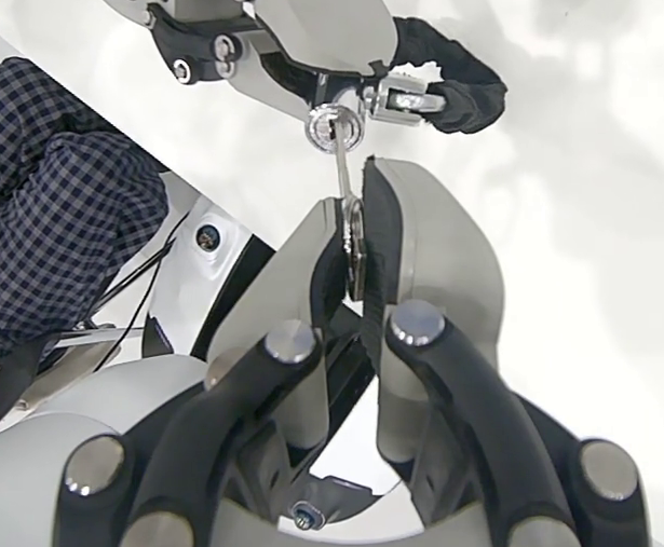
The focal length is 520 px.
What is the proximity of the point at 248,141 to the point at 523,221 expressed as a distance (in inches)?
11.00

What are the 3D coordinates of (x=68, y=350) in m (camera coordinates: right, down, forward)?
(-0.509, 0.143, 1.046)

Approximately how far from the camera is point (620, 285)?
420mm

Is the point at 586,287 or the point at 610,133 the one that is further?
the point at 586,287

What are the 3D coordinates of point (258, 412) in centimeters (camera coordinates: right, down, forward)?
(-1.1, 2.0, 8.0)

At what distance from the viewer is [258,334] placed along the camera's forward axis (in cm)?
9.5

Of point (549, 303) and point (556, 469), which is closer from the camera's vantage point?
point (556, 469)

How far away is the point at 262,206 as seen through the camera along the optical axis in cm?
54.1

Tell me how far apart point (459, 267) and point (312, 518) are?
1.034 metres

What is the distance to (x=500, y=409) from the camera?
7.0 cm

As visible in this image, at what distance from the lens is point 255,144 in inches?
20.27

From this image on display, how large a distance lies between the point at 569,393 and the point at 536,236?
15.5cm

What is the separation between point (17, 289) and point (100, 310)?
0.331 metres

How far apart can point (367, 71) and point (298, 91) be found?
0.029m

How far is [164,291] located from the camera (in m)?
1.002

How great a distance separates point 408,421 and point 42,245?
85.6 centimetres

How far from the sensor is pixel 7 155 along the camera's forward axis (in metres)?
0.792

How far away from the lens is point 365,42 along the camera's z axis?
17.3cm

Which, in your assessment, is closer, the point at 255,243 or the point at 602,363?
the point at 602,363

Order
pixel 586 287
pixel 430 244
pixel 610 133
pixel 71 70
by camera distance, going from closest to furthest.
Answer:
1. pixel 430 244
2. pixel 610 133
3. pixel 586 287
4. pixel 71 70

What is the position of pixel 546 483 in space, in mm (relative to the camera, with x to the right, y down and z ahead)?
(26, 26, 64)

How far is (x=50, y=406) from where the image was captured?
0.501 meters

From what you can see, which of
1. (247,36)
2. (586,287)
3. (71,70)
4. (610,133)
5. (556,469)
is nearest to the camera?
(556,469)
